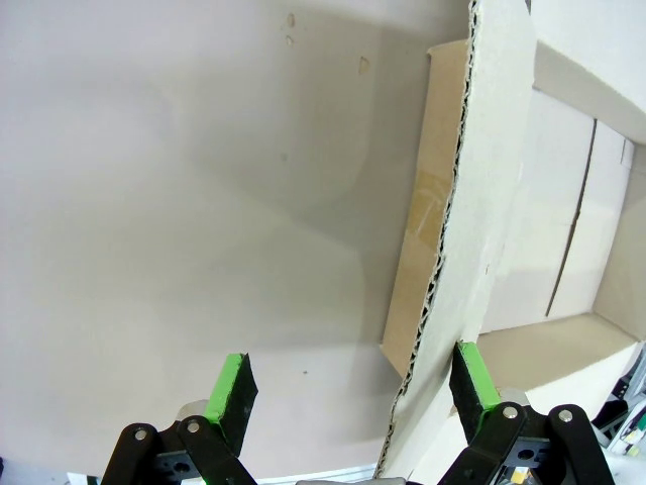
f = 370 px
Less than 10 centimetres from the camera: is that where pixel (233, 279) is? Reply YES or NO. NO
Tell me how far into the scene pixel (210, 189) sits, measured from the camera. Estimated at 23.0 centimetres.
Let me know the depth of pixel (228, 162). That's 22.7 centimetres.
Is pixel (385, 91) farther from the camera than pixel (377, 255)? Reply YES or NO. NO
Quick one: depth of pixel (88, 442)? That's 26.8 centimetres.
dist pixel (605, 215) to pixel (385, 91)? About 33.7 centimetres apart.
From where this photo was taken, how far away is pixel (605, 215)? Depth: 36.1 centimetres.
